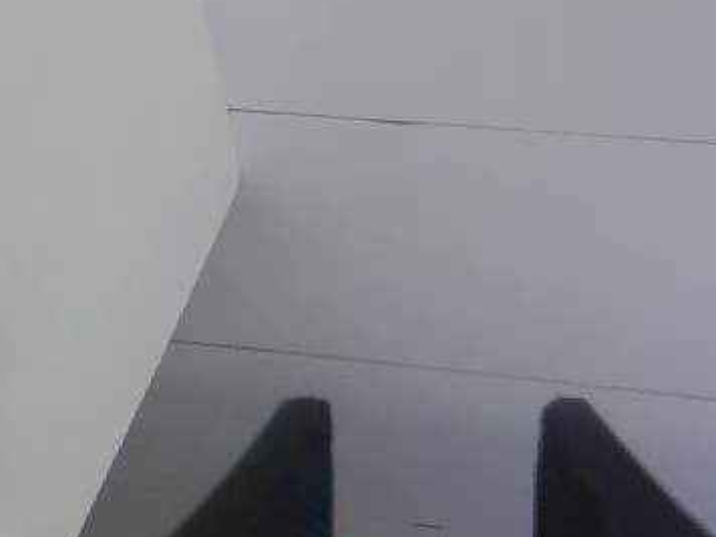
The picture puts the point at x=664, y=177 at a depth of 41 in.
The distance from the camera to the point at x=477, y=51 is 39 in.
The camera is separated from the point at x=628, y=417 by 52 in.
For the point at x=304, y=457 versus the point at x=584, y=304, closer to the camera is the point at x=304, y=457.
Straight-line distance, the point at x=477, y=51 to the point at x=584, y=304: 15 in.
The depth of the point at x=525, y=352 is 50 in.
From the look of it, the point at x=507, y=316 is 49 in from the camera.
